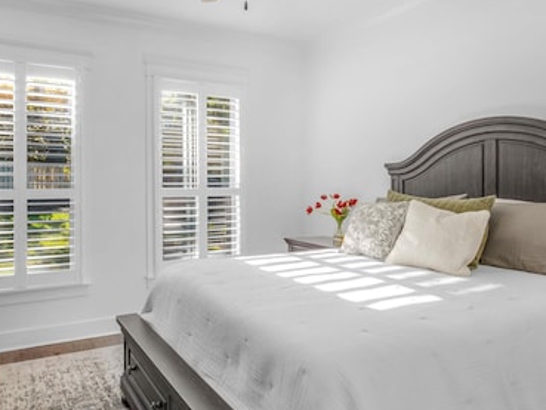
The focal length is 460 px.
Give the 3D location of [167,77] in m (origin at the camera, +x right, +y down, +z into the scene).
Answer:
(-0.97, -1.17, 4.08)

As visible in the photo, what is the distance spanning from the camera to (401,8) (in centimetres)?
391

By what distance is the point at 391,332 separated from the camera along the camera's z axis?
62.2 inches

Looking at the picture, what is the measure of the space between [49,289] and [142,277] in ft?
2.59

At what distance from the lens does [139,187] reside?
3967 millimetres

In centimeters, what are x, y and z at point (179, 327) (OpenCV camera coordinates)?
(-46, 60, 221)

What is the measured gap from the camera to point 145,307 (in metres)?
2.64

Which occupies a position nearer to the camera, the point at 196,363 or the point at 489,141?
the point at 196,363

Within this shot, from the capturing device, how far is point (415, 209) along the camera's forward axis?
2.86 meters

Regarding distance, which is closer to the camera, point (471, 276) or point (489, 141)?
point (471, 276)

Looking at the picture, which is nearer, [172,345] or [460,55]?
[172,345]

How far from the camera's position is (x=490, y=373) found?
1.64 metres

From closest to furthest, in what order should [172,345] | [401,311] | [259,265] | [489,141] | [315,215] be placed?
1. [401,311]
2. [172,345]
3. [259,265]
4. [489,141]
5. [315,215]

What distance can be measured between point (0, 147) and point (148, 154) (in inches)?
47.2

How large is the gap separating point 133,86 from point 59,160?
0.92 m

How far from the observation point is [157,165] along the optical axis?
405cm

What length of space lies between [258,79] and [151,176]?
155 cm

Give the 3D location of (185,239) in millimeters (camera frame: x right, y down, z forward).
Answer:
(-833, 318, 4243)

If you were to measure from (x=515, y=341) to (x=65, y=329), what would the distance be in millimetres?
3225

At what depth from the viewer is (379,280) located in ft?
7.56

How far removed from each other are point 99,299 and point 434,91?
3.23m

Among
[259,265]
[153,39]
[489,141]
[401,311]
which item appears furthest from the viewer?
[153,39]

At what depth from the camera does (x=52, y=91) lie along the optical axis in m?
3.52
